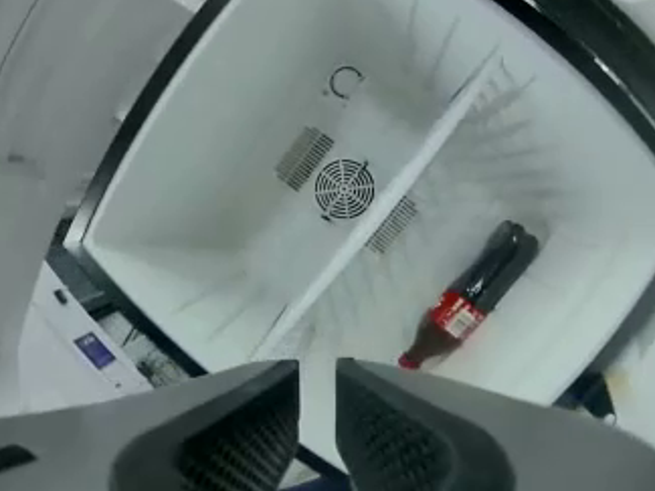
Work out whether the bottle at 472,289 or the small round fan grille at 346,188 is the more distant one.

the small round fan grille

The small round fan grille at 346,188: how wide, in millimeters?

81 mm

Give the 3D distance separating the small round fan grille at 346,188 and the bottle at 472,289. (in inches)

8.0 in

